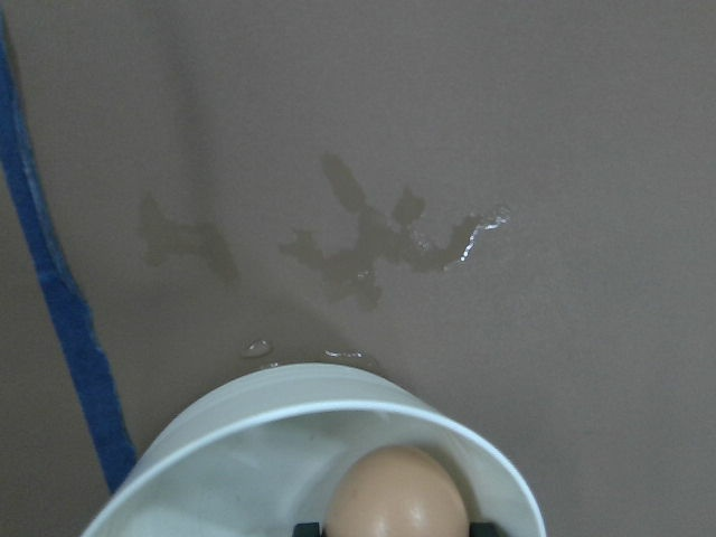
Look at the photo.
Calculate the distance from the point at [417, 507] to the point at [60, 173].
1. 5 cm
2. 8 cm
3. 13 cm
4. 19 cm
=> 3. 13 cm
Calculate the distance from the point at [637, 324] to the point at [384, 414].
1. 53 cm
2. 30 cm
3. 10 cm
4. 17 cm
=> 3. 10 cm
Calculate the distance from the point at [484, 56] to the point at [120, 519].
1. 6 cm
2. 16 cm
3. 10 cm
=> 2. 16 cm
